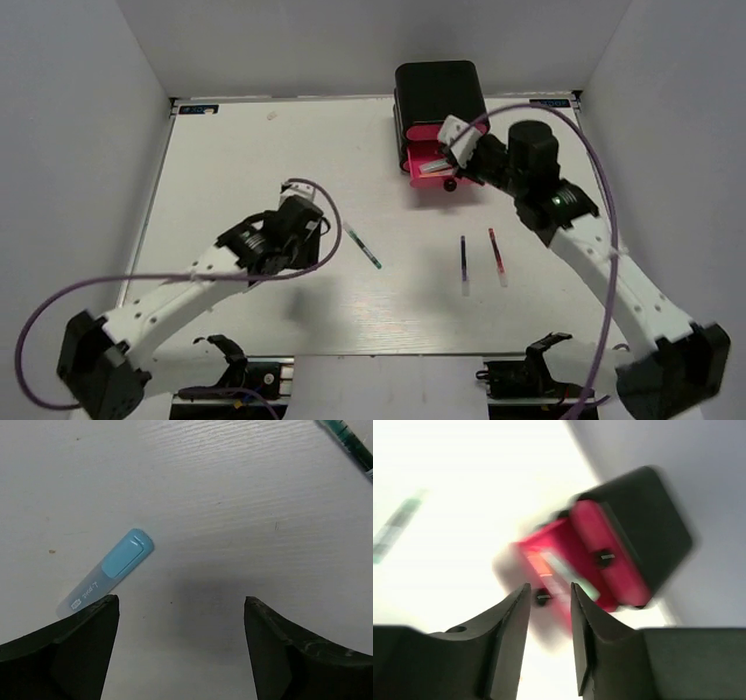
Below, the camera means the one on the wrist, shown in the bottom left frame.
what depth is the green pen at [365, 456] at about 19.3 cm
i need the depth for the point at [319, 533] about 21.7 cm
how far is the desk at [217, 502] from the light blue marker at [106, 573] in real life about 10.9 cm
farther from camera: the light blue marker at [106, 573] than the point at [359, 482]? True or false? true
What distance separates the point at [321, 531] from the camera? about 21.7 cm
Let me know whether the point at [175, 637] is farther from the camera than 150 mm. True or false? true
